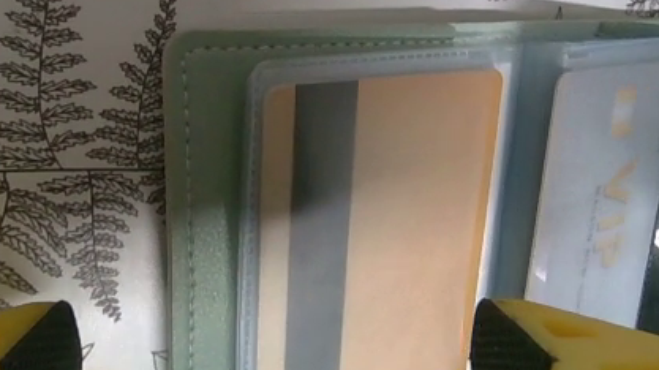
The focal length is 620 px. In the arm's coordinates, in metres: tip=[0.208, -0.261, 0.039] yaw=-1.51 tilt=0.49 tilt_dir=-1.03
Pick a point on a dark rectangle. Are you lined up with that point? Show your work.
Dark rectangle: pixel (326, 106)
Going straight down, the gripper lands at: (215, 257)
Offset right in the image ≈ 0.021 m
Offset up in the image ≈ 0.028 m
Image right, in the arm's axes = (cos(yaw), sin(yaw)) = (cos(-1.51), sin(-1.51)) = (0.061, -0.998)
Image up, in the arm's axes = (-sin(yaw), cos(yaw)) = (0.998, 0.061)
Move = offset right × image right + offset up × image up = 0.021 × (0.061, -0.998) + 0.028 × (0.998, 0.061) = (0.029, -0.019) m
Goal = tip + move = (0.208, -0.261) + (0.029, -0.019) = (0.237, -0.280) m
Length of the move = √(0.029² + (-0.019)²) = 0.035 m
Lined up (within 0.02 m)? 0.035 ≥ 0.02, so no
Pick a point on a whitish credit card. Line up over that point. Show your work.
Whitish credit card: pixel (613, 111)
Going straight down, the gripper lands at: (215, 257)
Offset right in the image ≈ 0.092 m
Offset up in the image ≈ 0.019 m
Image right, in the arm's axes = (cos(yaw), sin(yaw)) = (cos(-1.51), sin(-1.51)) = (0.061, -0.998)
Image up, in the arm's axes = (-sin(yaw), cos(yaw)) = (0.998, 0.061)
Move = offset right × image right + offset up × image up = 0.092 × (0.061, -0.998) + 0.019 × (0.998, 0.061) = (0.025, -0.091) m
Goal = tip + move = (0.208, -0.261) + (0.025, -0.091) = (0.233, -0.352) m
Length of the move = √(0.025² + (-0.091)²) = 0.094 m
Lined up before the move (within 0.02 m)? 0.094 ≥ 0.02, so no
